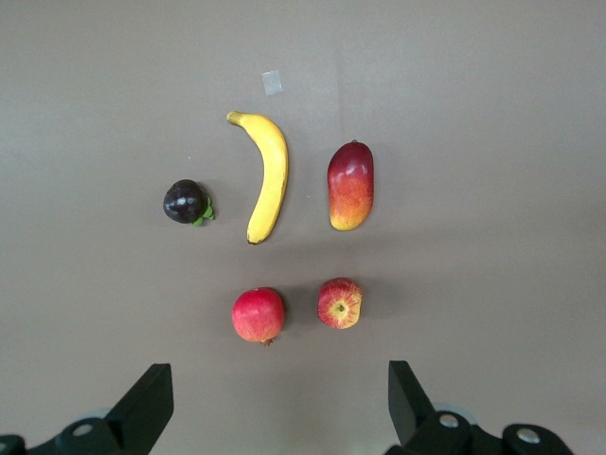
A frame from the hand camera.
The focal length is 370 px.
Gripper aimed at the apple at pixel x=339, y=300, within 5 cm? Yes or no? no
Gripper aimed at the red fruit at pixel x=258, y=312, within 4.7 cm? Yes or no? no
Is the tool tip left of the banana at pixel x=266, y=135? Yes or no? no
